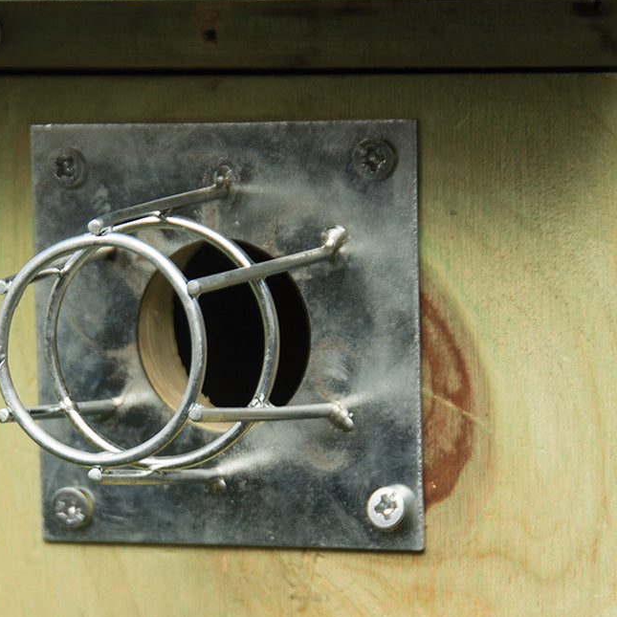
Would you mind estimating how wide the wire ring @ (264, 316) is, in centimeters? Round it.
4 centimetres or so.
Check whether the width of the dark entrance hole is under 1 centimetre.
No.
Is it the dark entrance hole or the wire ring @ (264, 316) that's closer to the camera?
The wire ring, by the look of it.
